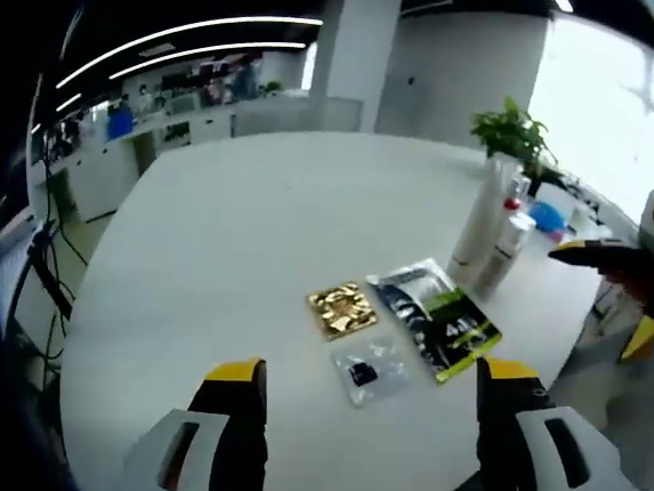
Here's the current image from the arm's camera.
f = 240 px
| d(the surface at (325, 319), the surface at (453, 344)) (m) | 0.144 |
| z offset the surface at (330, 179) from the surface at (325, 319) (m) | 0.305 |
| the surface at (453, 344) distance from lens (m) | 0.221 |
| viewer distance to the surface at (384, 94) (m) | 2.920 |
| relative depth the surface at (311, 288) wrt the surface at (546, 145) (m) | -0.345 |
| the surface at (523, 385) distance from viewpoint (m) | 0.059 |
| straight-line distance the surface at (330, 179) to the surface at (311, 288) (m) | 0.340 |
